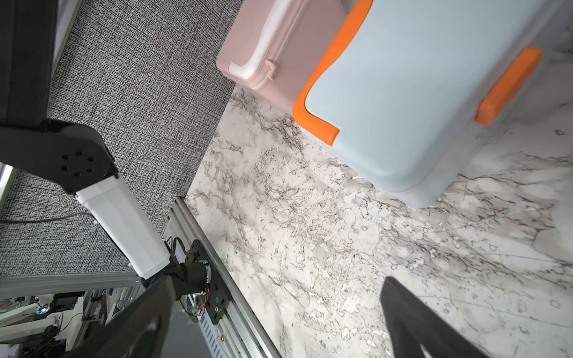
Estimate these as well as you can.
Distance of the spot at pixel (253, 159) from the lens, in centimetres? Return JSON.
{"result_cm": 53.0}
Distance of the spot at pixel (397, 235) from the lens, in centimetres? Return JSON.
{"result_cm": 30.1}
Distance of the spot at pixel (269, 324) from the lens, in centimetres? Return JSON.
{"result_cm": 39.2}
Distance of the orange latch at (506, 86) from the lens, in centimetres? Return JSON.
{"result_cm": 15.6}
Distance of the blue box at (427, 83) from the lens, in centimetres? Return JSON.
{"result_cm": 17.6}
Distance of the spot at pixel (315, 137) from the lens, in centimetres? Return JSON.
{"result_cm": 24.2}
